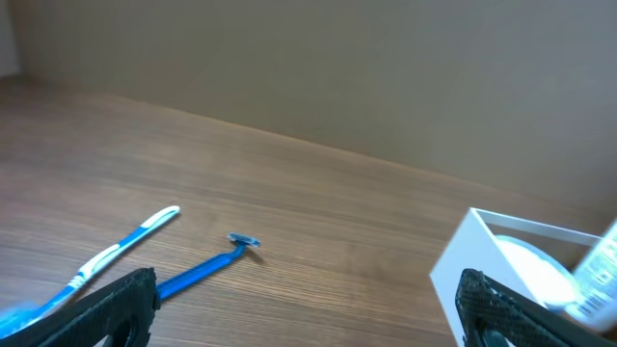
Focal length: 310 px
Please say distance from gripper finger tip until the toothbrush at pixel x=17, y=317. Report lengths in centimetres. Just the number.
24.6
